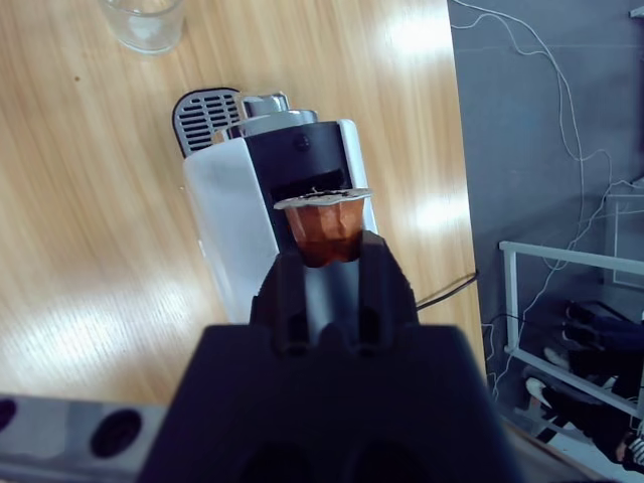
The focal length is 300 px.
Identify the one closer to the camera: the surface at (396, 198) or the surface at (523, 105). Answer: the surface at (396, 198)
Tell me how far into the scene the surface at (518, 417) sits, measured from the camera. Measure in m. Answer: ~2.2 m
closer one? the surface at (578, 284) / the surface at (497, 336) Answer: the surface at (497, 336)
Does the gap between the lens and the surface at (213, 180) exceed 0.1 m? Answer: yes
